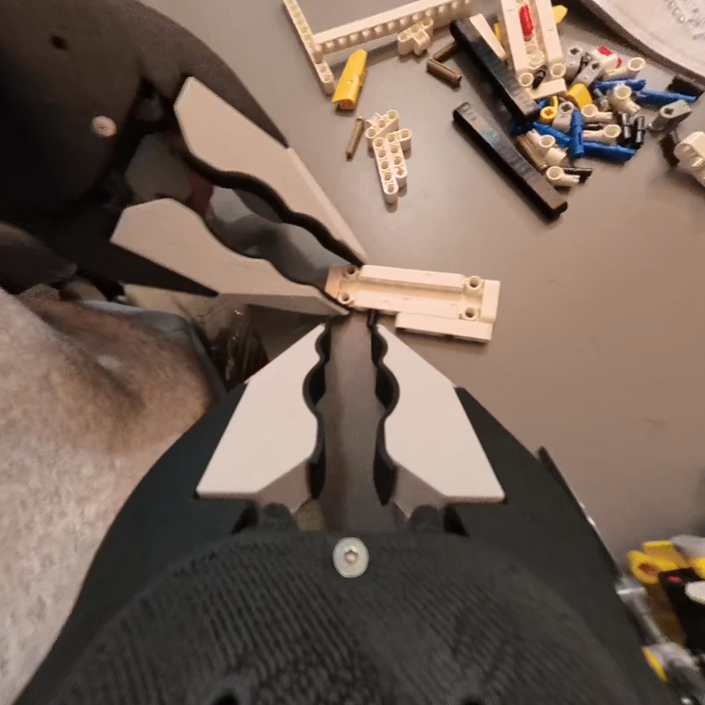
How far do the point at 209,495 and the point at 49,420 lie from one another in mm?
148

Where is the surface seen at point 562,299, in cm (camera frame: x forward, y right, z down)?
(14.7, 10.4, -2.6)

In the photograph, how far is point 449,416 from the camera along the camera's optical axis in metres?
0.082

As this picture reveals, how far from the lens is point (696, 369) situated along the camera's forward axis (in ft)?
0.428

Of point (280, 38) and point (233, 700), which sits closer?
point (233, 700)

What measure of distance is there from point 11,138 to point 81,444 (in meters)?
0.134

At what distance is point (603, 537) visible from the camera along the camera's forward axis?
0.408 ft

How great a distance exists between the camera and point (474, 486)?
0.065 meters

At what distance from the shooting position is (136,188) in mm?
125

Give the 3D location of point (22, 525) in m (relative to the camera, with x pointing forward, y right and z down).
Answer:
(0.126, -0.141, 0.074)

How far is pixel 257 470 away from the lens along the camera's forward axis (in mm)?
68

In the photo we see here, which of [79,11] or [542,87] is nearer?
[79,11]

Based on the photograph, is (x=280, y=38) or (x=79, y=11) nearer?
(x=79, y=11)

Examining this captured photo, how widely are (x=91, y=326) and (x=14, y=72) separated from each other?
0.144m

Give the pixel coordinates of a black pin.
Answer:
(369, 317)

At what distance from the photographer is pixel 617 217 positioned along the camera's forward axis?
0.490ft

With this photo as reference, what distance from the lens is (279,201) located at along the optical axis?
5.14 inches

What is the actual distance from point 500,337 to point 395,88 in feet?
0.566
